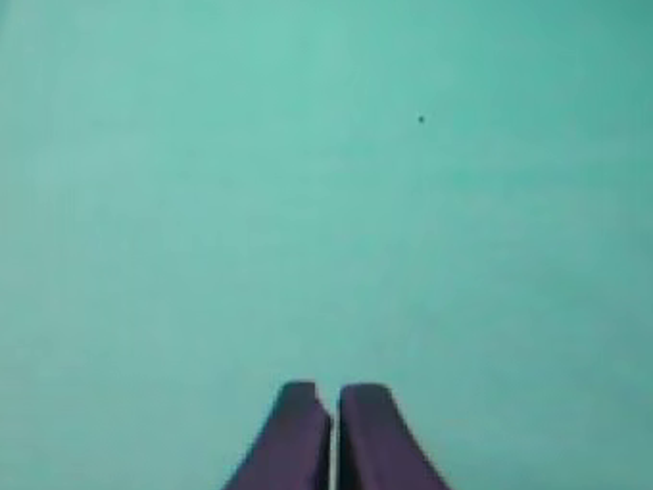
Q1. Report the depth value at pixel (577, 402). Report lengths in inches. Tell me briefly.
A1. Around 11.1 in.

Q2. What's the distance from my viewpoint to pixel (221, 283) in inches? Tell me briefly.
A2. Its depth is about 12.6 in.

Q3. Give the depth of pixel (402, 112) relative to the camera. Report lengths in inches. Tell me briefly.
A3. It's 15.5 in away.

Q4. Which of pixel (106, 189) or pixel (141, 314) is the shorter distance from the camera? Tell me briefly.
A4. pixel (141, 314)

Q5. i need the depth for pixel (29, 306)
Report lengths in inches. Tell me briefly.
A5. Pixel (29, 306) sits about 12.4 in away.

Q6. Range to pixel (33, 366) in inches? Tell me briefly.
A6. Its depth is about 11.7 in.

